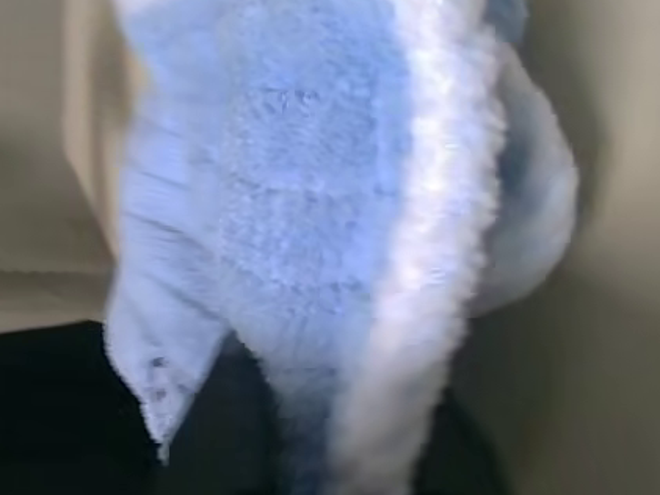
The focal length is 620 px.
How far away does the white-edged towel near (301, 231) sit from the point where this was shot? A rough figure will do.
approximately 9 centimetres
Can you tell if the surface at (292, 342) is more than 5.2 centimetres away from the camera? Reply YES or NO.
YES
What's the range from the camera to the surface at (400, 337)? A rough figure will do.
approximately 8 centimetres
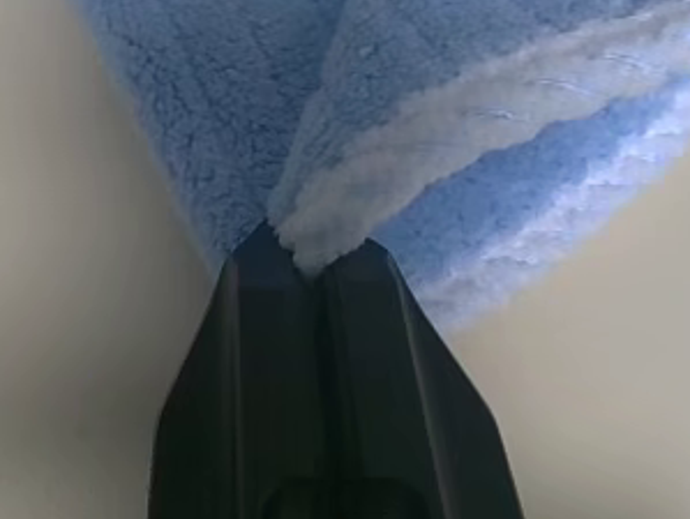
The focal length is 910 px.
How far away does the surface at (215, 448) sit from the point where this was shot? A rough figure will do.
approximately 9 centimetres
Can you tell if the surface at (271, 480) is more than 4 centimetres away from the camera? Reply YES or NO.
YES
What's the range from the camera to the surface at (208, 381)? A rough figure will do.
approximately 10 centimetres
